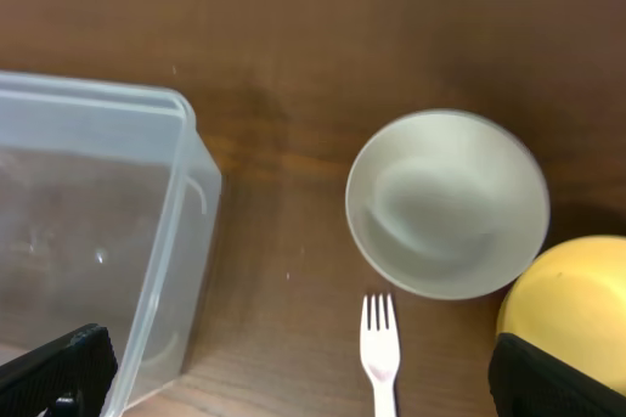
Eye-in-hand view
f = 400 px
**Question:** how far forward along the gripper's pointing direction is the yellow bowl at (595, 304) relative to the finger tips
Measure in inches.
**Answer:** About 5.5 inches.

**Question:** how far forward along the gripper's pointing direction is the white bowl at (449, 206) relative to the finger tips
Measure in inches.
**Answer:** About 7.5 inches.

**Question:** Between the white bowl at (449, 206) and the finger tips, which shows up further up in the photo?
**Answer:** In the photo, the white bowl at (449, 206) appears further up.

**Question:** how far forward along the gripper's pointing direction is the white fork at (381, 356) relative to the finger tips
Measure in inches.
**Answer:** About 5.1 inches.

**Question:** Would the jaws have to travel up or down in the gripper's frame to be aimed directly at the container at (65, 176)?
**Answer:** Move down.

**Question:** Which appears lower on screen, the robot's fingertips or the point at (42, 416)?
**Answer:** The point at (42, 416) is lower in the image.

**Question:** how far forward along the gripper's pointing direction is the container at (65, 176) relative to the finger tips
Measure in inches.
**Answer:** About 9.4 inches.

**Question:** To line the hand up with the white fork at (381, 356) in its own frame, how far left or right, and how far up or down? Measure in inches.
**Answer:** It's 2.2 inches right and 4.8 inches down.

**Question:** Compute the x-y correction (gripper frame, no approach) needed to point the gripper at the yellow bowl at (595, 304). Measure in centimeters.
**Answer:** Shift 19.5 centimeters right and 8.7 centimeters down.

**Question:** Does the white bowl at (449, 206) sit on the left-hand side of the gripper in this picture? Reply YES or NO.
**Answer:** NO

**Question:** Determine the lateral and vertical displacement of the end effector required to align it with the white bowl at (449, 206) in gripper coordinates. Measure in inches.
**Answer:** It's 4.3 inches right and 1.6 inches down.

